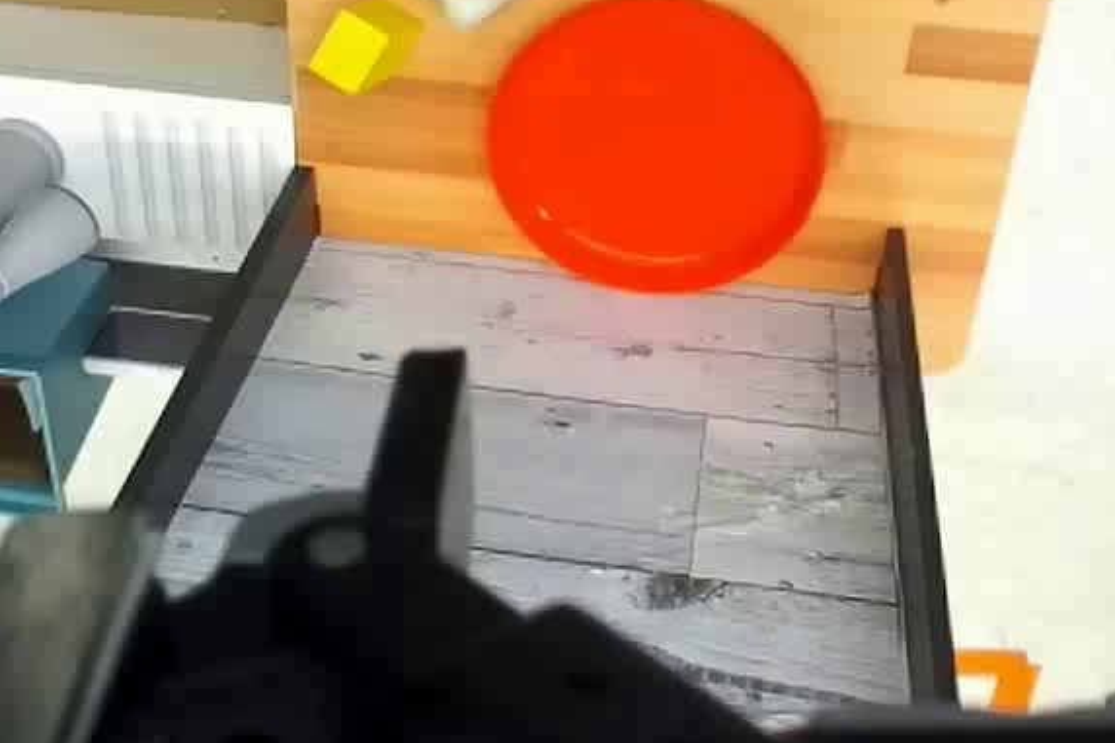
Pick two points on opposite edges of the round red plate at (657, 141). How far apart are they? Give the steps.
Physical size ≈ 18.5 cm
Edges: (484, 142), (829, 142)
Size in the image = 829 − 484 = 345 px
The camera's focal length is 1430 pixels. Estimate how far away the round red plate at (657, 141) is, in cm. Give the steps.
Distance = focal length × physical size ÷ size in the image = 1430 × 18.5 ÷ 345 = 76.7 cm
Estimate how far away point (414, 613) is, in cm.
10.3
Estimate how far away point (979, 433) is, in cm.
148.8
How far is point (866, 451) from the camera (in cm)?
69.3
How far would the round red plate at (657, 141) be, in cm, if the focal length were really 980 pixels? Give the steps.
Distance = focal length × physical size ÷ size in the image = 980 × 18.5 ÷ 345 = 52.6 cm
